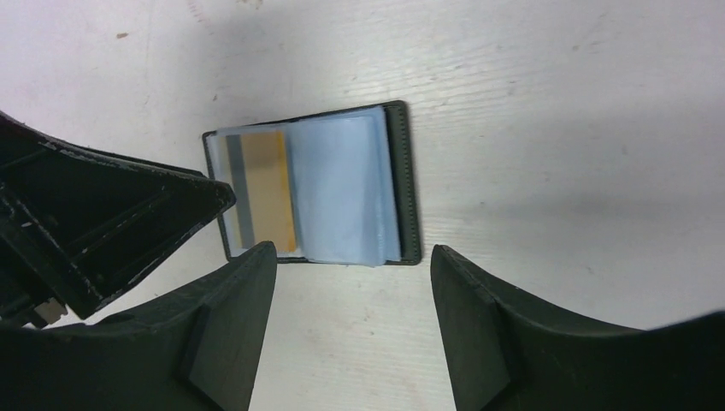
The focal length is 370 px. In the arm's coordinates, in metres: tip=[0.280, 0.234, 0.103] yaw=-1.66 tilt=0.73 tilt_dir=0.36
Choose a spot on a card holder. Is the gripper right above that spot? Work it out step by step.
Card holder: at (396, 210)
Spot straight below the gripper: (406, 203)
Offset right in the picture ≈ -0.007 m
Offset up in the picture ≈ -0.005 m
Picture right, in the arm's axes = (cos(yaw), sin(yaw)) = (cos(-1.66), sin(-1.66)) = (-0.089, -0.996)
Picture up, in the arm's axes = (-sin(yaw), cos(yaw)) = (0.996, -0.089)
Move = offset right * picture right + offset up * picture up = -0.007 * (-0.089, -0.996) + (-0.005) * (0.996, -0.089) = (-0.004, 0.007) m
New position = tip + move = (0.280, 0.234) + (-0.004, 0.007) = (0.276, 0.241) m
Distance to move = sqrt((-0.004)^2 + 0.007^2) = 0.008 m
Lined up (within 0.02 m)? 0.008 < 0.02, so yes
